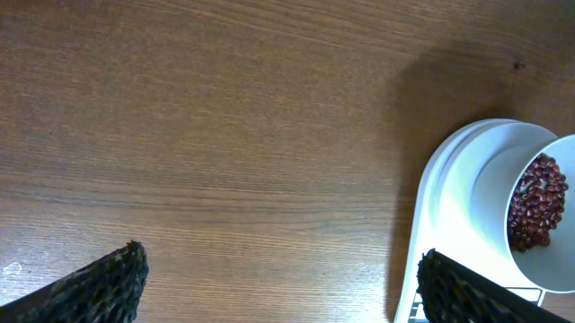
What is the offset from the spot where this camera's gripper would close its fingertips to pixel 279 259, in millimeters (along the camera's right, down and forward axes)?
(-7, 57, 174)

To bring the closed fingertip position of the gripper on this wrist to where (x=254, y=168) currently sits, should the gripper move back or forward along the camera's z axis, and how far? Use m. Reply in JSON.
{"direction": "forward", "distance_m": 0.162}

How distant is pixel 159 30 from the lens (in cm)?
23.4

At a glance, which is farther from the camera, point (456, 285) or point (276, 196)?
point (276, 196)

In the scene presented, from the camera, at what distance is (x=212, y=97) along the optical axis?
24.6 centimetres

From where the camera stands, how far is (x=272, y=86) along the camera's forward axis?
0.253 meters

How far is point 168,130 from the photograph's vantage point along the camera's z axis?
0.796 feet

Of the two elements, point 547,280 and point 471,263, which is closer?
point 547,280

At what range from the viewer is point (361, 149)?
0.271 meters

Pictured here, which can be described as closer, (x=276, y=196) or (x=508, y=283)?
(x=276, y=196)

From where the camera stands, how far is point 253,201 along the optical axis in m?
0.260

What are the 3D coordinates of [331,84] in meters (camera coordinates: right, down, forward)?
(0.039, -0.069, 0.261)

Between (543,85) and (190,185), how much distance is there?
362 mm

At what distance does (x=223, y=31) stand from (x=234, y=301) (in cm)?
23.8

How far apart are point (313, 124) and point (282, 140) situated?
3.1cm

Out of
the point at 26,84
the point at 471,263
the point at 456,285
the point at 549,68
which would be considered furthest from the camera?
the point at 549,68

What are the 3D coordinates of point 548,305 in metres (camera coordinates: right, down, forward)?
(0.292, 0.161, 0.325)

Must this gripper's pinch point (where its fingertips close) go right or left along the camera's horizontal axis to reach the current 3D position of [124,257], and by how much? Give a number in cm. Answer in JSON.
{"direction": "left", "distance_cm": 4.6}

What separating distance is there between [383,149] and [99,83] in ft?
0.818

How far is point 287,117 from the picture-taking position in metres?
0.257

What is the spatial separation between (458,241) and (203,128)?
24.7 centimetres

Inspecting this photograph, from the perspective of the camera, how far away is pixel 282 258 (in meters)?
0.270

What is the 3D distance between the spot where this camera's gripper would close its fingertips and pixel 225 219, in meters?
0.172

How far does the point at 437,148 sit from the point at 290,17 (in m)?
0.185

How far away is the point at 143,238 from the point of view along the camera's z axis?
0.248 meters

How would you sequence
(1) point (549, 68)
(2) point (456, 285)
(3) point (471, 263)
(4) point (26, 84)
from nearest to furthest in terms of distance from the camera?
(2) point (456, 285)
(4) point (26, 84)
(3) point (471, 263)
(1) point (549, 68)

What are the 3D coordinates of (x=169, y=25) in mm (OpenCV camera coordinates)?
(-97, -111, 235)
